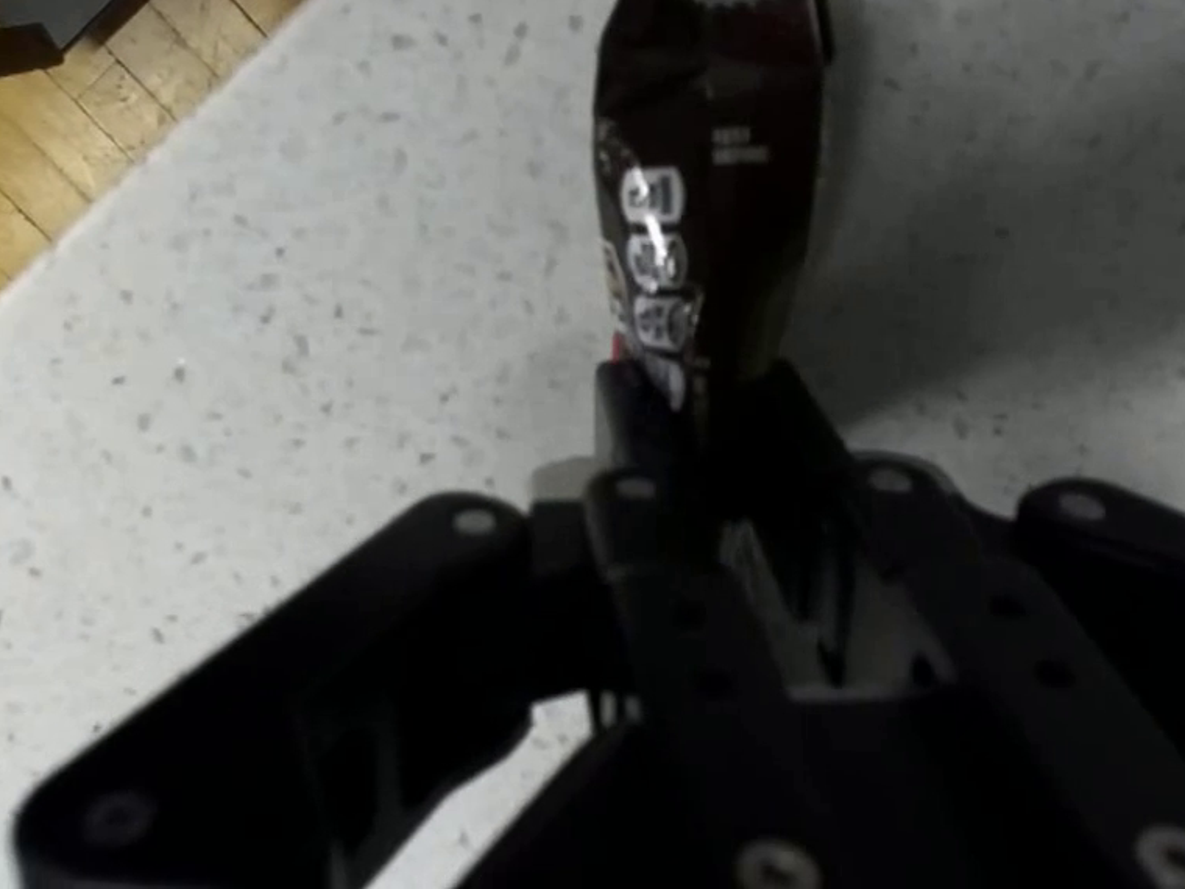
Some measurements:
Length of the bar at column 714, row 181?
The span of the bar at column 714, row 181 along its longest direction is 5.2 cm.
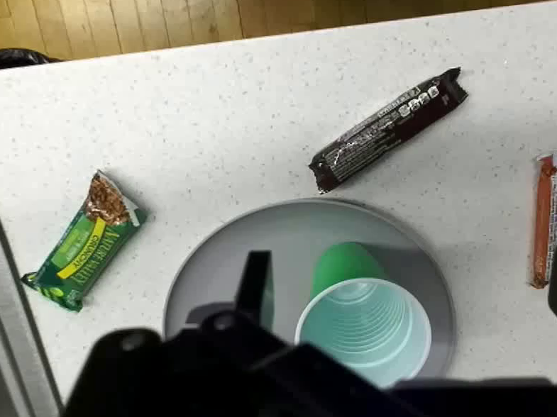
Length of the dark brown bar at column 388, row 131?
The span of the dark brown bar at column 388, row 131 along its longest direction is 13.3 cm.
